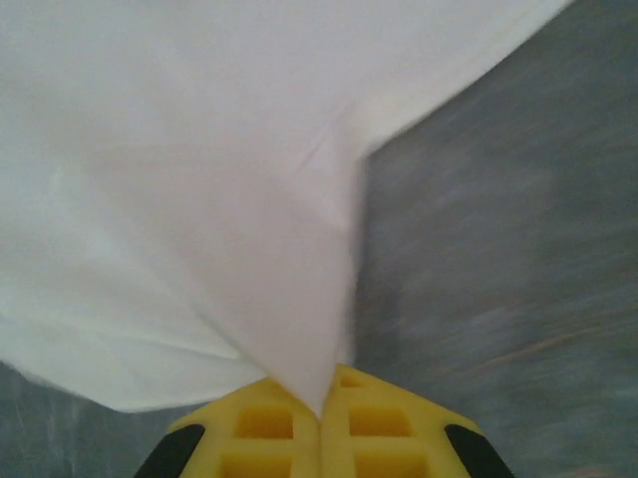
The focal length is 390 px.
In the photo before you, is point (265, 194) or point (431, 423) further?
point (265, 194)

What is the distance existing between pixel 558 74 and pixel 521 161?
0.05 metres

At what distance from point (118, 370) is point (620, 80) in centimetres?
27.7

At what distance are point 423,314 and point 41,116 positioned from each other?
21.8 cm

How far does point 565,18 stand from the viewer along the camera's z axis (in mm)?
185

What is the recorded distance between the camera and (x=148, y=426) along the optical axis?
7.37 inches

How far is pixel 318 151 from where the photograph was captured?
184 millimetres

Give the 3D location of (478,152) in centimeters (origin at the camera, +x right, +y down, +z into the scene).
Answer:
(7.4, -4.0, 18.5)

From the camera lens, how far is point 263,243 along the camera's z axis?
7.22 inches

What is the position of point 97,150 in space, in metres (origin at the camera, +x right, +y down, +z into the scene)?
(-0.118, -0.044, 0.202)

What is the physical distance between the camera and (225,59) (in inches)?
7.55

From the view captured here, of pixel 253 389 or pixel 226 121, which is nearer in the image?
pixel 253 389

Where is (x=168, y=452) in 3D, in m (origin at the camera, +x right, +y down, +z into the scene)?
(-0.023, 0.032, 0.057)

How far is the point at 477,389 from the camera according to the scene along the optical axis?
0.18m

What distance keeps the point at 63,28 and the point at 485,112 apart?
0.708ft

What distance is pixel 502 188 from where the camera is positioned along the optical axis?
7.23 inches

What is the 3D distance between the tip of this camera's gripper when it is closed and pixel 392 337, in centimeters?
9.6

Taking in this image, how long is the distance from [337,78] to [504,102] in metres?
0.08

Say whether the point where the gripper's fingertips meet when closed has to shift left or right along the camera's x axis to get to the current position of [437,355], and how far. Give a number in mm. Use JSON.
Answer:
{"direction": "right", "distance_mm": 53}

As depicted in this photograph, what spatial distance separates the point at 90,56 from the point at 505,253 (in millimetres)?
229

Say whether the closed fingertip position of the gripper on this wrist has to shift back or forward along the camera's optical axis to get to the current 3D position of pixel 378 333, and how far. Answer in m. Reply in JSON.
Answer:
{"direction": "forward", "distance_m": 0.090}

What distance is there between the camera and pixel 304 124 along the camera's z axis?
0.608 feet

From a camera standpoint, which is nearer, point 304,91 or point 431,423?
point 431,423

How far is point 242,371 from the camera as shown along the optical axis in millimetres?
182

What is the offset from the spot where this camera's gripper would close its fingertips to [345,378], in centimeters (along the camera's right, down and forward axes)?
(0.4, -0.5, -1.1)
